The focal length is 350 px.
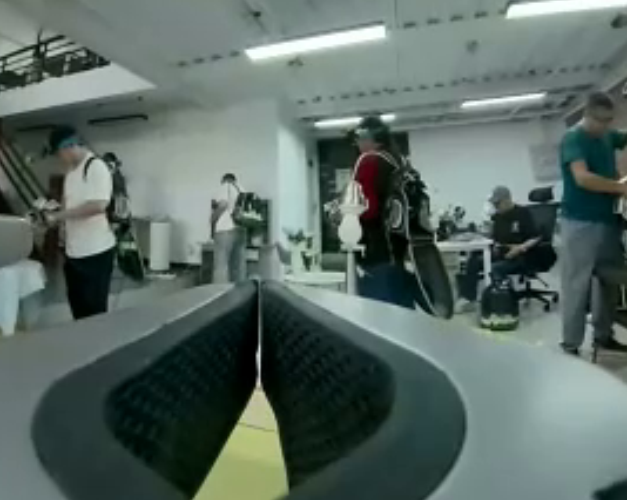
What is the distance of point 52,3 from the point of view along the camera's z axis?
73.85 inches

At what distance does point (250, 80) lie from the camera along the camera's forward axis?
13.716 feet

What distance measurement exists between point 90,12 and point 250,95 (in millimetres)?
2597

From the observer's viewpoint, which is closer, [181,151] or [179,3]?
[179,3]

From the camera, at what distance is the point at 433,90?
189.58 inches

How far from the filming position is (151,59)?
3191 millimetres

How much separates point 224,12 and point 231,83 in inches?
63.56

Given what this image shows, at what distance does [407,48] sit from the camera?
11.313ft

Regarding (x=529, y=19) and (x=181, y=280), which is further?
(x=181, y=280)

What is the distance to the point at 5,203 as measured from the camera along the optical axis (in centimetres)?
441.1

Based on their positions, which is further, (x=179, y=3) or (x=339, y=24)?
(x=339, y=24)

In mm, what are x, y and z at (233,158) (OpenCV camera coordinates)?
(-1117, -1243, 4803)

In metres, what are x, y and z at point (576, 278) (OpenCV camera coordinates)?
(1.660, 0.288, 2.152)

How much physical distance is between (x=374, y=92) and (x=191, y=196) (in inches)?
122.79

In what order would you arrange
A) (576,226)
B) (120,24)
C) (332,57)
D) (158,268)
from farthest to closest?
(158,268) > (332,57) > (120,24) > (576,226)

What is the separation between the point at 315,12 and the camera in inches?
105.01

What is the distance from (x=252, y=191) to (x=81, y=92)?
2.817 metres

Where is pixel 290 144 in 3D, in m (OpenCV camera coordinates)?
(-0.335, -1.538, 5.118)

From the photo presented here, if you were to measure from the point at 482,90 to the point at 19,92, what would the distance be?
7.314 metres

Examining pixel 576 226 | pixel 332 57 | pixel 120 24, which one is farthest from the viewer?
pixel 332 57

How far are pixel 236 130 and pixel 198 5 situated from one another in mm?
2382

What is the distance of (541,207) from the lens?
11.375 feet

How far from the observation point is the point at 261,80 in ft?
13.925
